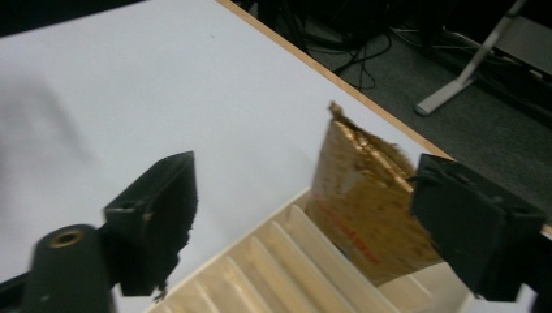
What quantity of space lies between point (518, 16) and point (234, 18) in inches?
51.39

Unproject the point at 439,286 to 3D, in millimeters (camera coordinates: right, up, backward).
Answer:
(124, -98, -213)

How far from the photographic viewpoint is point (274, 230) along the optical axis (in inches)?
9.75

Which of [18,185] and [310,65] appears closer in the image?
[18,185]

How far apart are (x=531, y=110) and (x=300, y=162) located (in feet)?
5.823

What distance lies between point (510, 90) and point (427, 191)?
1.959 meters

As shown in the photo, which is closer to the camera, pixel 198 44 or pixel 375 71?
pixel 198 44

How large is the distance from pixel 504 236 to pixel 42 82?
1.753ft

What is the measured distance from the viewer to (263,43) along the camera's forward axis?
0.509 meters

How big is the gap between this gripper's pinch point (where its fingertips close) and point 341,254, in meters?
0.146

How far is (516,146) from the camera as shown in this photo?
52.75 inches

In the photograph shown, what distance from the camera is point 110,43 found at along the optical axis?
47.4 centimetres

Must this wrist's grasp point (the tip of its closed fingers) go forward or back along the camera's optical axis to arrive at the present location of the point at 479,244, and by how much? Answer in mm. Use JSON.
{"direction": "back", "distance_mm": 46}

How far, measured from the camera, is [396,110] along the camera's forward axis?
141.3cm

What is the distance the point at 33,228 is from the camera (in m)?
0.284

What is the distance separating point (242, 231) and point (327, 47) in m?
1.525

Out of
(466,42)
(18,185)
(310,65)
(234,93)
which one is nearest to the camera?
(18,185)

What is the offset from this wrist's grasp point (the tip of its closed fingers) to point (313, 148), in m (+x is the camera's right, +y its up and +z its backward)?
(0.041, 0.017, -0.263)

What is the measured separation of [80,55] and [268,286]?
45.8cm

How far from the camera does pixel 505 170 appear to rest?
49.33 inches

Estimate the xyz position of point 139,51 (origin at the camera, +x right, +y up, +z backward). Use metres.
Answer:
(-0.225, 0.174, -0.468)

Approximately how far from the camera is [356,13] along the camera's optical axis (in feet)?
4.777

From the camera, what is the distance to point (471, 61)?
1.411 meters

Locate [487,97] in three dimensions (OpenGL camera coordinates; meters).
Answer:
(1.158, 0.322, -1.533)

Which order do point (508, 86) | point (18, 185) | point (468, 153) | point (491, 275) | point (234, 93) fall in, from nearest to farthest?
point (491, 275), point (18, 185), point (234, 93), point (468, 153), point (508, 86)

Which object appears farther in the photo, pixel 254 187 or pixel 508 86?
pixel 508 86

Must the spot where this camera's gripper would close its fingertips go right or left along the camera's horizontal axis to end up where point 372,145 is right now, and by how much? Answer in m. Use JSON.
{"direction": "right", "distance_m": 0.042}
